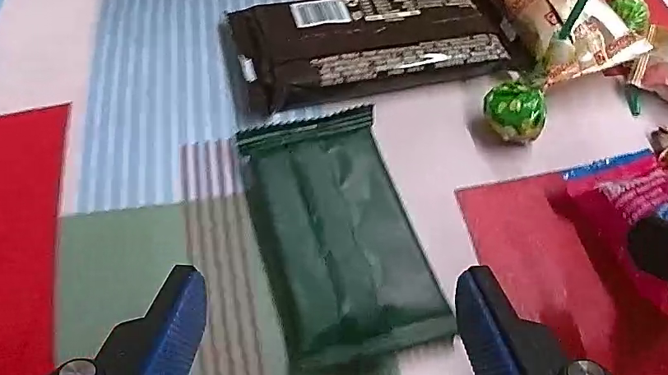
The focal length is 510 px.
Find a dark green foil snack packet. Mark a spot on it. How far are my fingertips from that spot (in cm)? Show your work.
Where the fingertips would meet: pixel (329, 278), depth ≈ 13.1 cm
Dark green foil snack packet: pixel (357, 290), depth ≈ 15.0 cm
Ahead = object depth − fingertip depth = 15.0 − 13.1 = 1.9 cm
Right of the fingertips ≈ 0.9 cm
Down from the fingertips ≈ 0.9 cm
Distance = √(ahead² + right² + down²) = √(1.9² + 0.9² + 0.9²) = 2.3 cm
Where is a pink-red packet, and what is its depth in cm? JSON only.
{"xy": [608, 205], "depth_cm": 16.3}
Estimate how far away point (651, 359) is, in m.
0.144
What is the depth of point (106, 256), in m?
0.159
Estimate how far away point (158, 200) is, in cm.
17.4
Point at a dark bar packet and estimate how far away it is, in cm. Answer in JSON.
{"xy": [302, 53], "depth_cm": 19.7}
